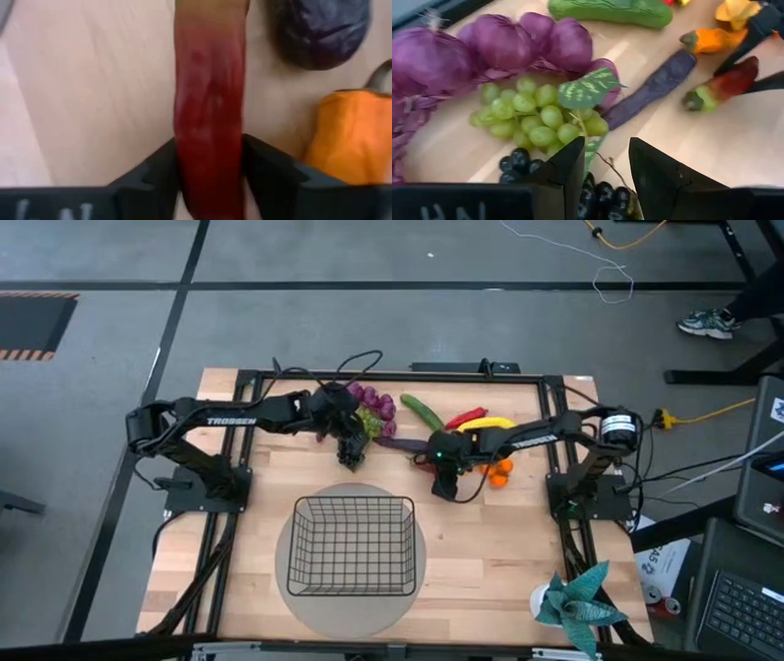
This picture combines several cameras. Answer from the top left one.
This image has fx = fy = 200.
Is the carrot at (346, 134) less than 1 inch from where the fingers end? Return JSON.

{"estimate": false}

